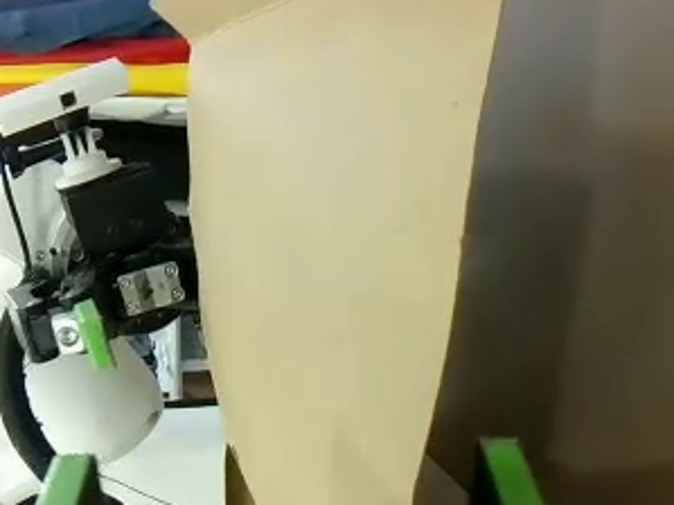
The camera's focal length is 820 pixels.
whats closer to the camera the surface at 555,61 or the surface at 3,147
the surface at 555,61
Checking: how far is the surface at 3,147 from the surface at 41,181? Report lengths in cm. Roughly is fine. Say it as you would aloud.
three centimetres
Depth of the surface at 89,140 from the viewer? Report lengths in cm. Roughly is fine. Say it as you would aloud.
forty-four centimetres
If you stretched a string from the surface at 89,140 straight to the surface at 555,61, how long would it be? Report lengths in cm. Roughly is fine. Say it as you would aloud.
twenty-nine centimetres
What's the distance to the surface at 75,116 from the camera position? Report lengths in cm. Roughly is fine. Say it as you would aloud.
forty-three centimetres
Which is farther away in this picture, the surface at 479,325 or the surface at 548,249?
the surface at 479,325
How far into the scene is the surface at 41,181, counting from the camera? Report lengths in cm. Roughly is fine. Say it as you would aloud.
forty-five centimetres
